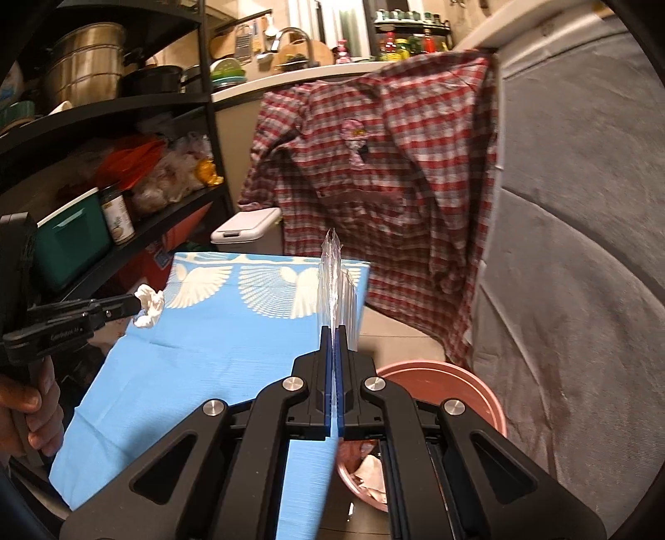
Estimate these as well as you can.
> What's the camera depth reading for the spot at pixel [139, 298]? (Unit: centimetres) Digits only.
18.7
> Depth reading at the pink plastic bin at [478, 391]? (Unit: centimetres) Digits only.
31.8
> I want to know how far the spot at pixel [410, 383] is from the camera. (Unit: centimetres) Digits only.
38.8
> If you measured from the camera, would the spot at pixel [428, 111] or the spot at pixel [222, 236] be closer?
spot at pixel [428, 111]
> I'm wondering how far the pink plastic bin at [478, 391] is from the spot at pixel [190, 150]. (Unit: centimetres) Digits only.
112.2
